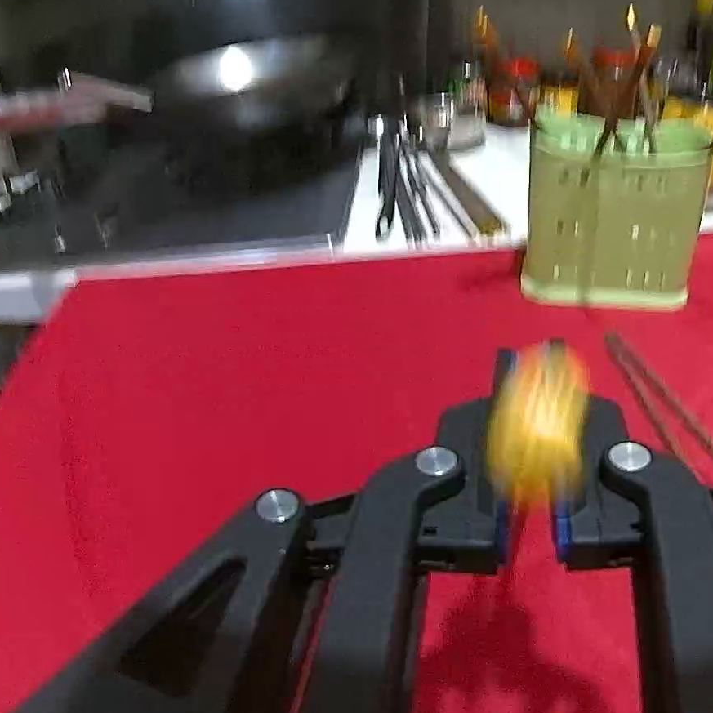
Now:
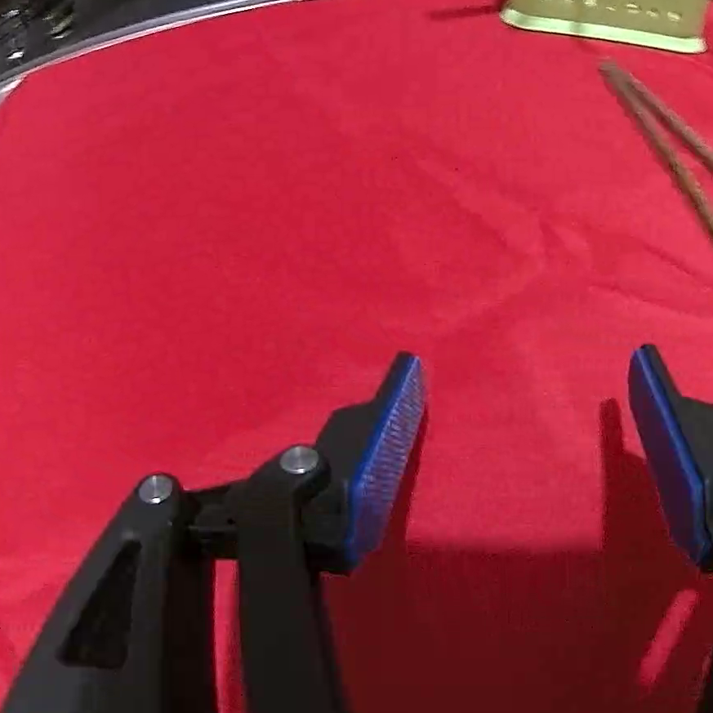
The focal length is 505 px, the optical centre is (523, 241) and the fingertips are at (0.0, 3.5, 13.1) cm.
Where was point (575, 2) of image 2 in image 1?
[581, 276]
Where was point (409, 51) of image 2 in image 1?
[446, 326]
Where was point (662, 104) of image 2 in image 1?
[653, 371]
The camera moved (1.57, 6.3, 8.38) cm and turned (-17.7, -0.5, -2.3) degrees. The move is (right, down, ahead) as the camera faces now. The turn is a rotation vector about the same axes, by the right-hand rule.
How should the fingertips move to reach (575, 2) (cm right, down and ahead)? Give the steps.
In image 1: (581, 276)
Lens distortion: too large to triangulate
Depth by eye ≈ 30.2 cm
Right of the camera ≈ 3.4 cm
Down from the camera ≈ -15.6 cm
Offset = (right, down, depth) - fingertips = (3.4, -15.6, 30.2) - (0.0, 3.5, 13.1) = (3.4, -19.1, 17.1) cm
Is that point where the fingertips would close? no
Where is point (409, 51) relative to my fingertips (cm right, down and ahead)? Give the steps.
In image 1: (446, 326)
Lens distortion: too large to triangulate
Depth by eye ≈ 28.5 cm
Right of the camera ≈ -6.9 cm
Down from the camera ≈ -11.6 cm
Offset = (right, down, depth) - fingertips = (-6.9, -11.6, 28.5) - (0.0, 3.5, 13.1) = (-6.9, -15.1, 15.4) cm
Is that point where the fingertips would close? no
